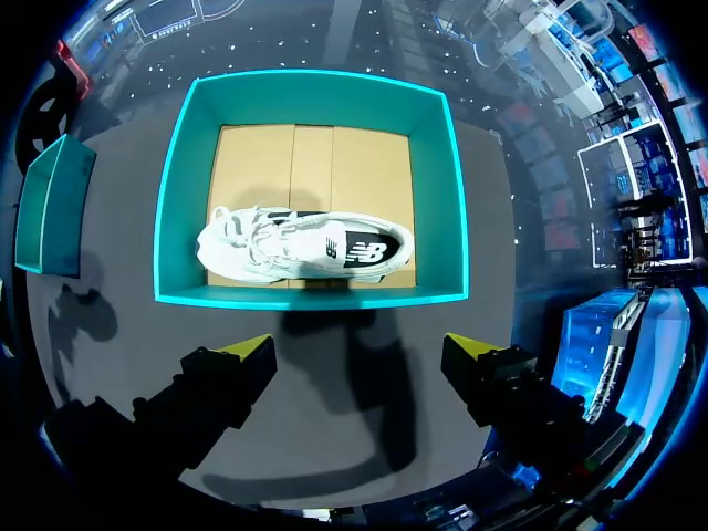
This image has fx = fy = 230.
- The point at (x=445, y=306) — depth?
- About 41.1 centimeters.
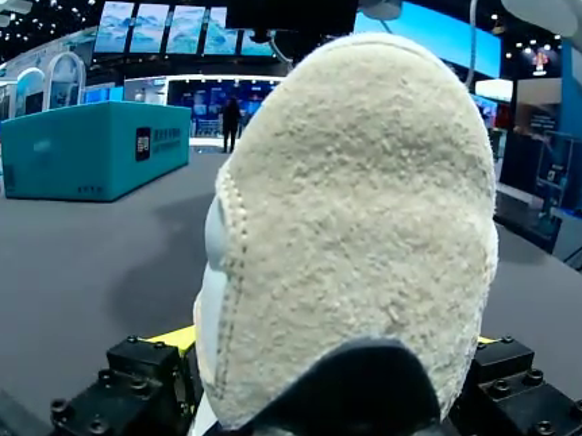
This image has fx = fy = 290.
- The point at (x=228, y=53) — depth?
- About 470.7 centimeters.
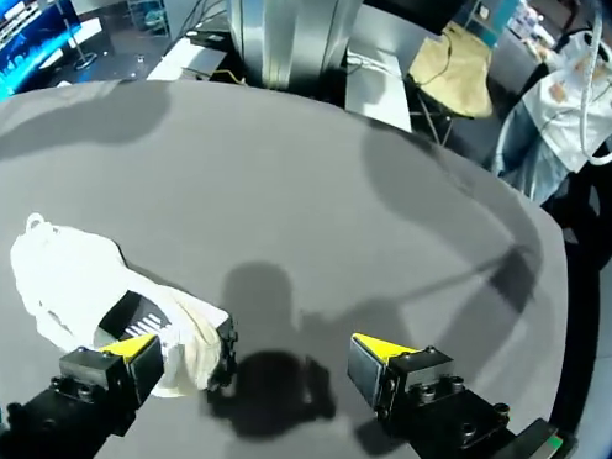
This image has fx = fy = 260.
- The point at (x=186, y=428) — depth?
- About 18.6 centimeters.
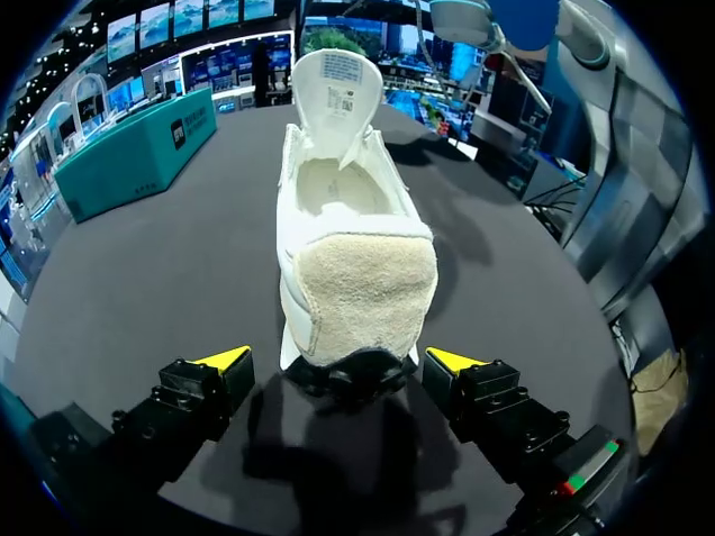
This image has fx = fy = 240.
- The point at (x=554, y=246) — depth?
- About 27.1 centimeters.
